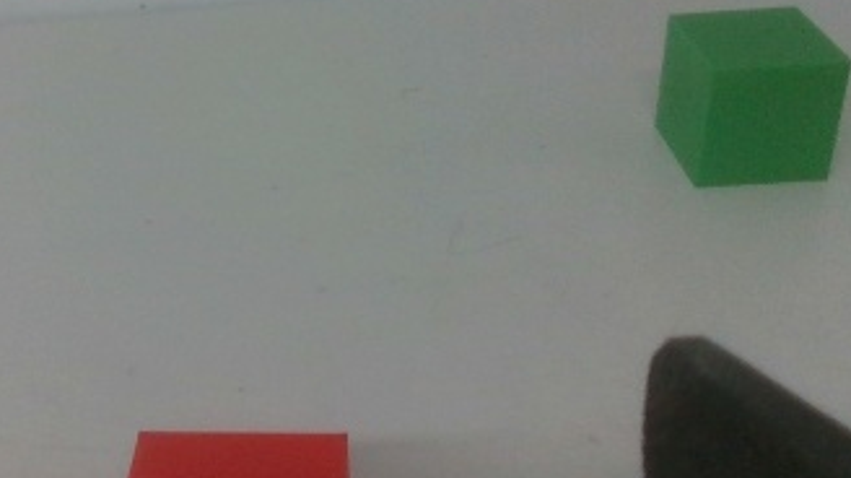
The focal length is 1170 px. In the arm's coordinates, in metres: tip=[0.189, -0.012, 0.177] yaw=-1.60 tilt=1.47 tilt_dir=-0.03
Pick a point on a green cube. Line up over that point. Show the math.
Green cube: pixel (753, 89)
Going straight down, the gripper lands: below the picture
Gap right in the picture ~ 0.173 m
Gap up in the picture ~ 0.297 m
Picture right, in the arm's axes = (cos(yaw), sin(yaw)) = (cos(-1.60), sin(-1.60)) = (-0.029, -1.000)
Picture up, in the arm's axes = (-sin(yaw), cos(yaw)) = (1.000, -0.029)
Move = gap right * picture right + gap up * picture up = 0.173 * (-0.029, -1.000) + 0.297 * (1.000, -0.029) = (0.292, -0.182) m
New position = tip + move = (0.189, -0.012) + (0.292, -0.182) = (0.481, -0.194) m
Length of the move = sqrt(0.292**2 + (-0.182)**2) = 0.344 m
Lined up before the move (within 0.02 m)? 0.344 >= 0.02, so no
